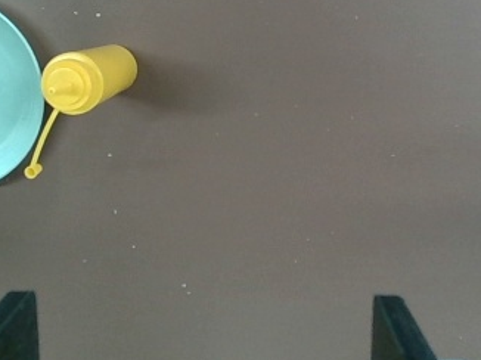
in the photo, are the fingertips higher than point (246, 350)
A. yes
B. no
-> A
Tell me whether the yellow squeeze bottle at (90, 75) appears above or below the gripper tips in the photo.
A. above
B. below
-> A
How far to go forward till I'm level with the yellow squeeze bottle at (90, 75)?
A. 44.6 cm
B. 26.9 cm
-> B
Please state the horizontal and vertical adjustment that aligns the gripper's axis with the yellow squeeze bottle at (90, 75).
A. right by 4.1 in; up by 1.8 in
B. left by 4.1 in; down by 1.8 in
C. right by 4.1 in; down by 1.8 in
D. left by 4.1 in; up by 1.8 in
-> D
